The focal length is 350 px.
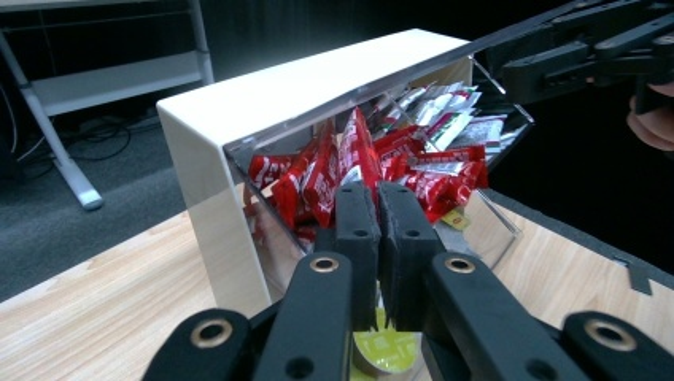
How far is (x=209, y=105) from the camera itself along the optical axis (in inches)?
7.38

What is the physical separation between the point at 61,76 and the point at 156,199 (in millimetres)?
651

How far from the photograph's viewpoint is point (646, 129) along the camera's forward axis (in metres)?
0.213

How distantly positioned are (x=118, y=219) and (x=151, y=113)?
90.0 cm

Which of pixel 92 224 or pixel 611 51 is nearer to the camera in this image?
pixel 611 51

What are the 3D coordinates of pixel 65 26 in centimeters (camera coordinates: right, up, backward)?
(-115.4, 70.2, -146.2)

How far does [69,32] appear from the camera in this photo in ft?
4.869

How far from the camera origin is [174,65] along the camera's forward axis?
1708 mm

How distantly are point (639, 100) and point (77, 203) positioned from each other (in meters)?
1.684

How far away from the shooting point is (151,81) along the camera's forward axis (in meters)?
1.661

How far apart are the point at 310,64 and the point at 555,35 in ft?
0.524

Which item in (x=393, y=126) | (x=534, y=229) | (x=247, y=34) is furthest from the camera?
(x=247, y=34)

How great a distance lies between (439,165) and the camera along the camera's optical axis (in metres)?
0.209

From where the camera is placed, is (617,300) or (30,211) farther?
(30,211)

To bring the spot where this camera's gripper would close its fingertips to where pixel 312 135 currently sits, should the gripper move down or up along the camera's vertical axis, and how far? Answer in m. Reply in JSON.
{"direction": "up", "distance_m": 0.040}

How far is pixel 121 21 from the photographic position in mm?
1586

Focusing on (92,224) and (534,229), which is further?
(92,224)

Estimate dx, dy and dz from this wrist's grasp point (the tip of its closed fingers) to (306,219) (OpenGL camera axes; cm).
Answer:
(-2.6, -0.9, -6.5)

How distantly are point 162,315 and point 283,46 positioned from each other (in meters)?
2.103

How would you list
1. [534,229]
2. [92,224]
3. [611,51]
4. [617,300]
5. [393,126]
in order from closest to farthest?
1. [611,51]
2. [393,126]
3. [617,300]
4. [534,229]
5. [92,224]

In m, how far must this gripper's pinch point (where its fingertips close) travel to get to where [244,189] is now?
0.082

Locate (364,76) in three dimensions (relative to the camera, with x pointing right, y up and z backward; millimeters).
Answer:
(20, 76, -232)

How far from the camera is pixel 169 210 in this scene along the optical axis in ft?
4.503

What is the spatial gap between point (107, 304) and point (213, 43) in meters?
1.925

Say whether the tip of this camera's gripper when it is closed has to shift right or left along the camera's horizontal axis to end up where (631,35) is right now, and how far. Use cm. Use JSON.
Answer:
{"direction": "right", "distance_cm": 13.3}

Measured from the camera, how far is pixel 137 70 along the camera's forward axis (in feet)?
5.268

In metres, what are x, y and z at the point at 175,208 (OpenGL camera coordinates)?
(-0.643, -0.076, -1.381)
